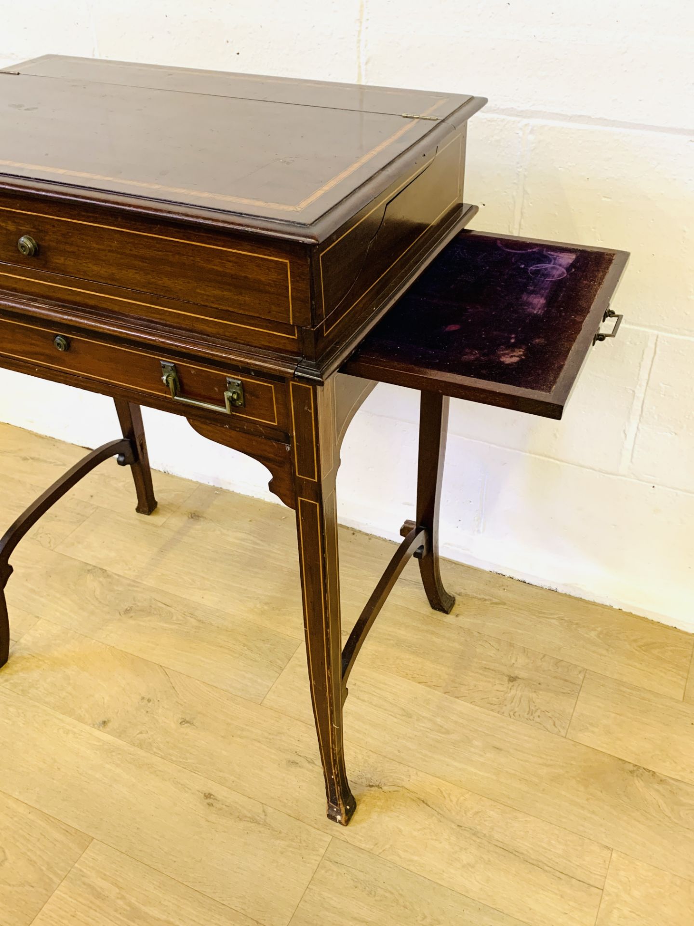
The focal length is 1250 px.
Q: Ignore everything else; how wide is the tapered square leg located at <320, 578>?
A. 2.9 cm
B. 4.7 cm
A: B. 4.7 cm
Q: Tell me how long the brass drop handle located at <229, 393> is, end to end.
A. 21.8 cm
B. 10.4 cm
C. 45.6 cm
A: B. 10.4 cm
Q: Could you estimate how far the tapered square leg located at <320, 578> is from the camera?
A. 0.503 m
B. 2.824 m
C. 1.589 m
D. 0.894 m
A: C. 1.589 m
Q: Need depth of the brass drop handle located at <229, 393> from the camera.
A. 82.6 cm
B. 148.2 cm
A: B. 148.2 cm
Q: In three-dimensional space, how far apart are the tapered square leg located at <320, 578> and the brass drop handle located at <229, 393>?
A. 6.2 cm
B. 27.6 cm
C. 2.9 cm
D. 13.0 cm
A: B. 27.6 cm
